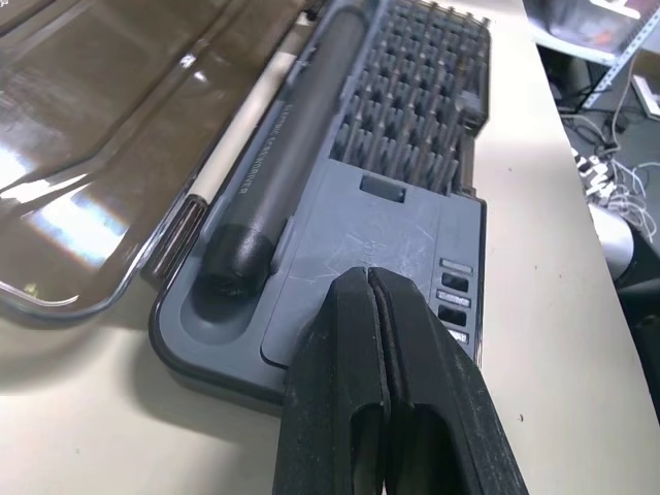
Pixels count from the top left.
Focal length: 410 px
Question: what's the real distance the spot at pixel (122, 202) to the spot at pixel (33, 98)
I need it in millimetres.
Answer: 45mm.

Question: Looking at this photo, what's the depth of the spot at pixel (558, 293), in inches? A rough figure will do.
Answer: 6in.

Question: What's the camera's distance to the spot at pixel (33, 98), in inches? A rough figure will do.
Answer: 5in.

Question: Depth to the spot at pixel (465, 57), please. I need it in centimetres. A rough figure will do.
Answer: 18cm.

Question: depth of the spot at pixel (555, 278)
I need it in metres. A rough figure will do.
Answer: 0.15m.

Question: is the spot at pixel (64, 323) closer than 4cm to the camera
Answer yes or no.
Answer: No.

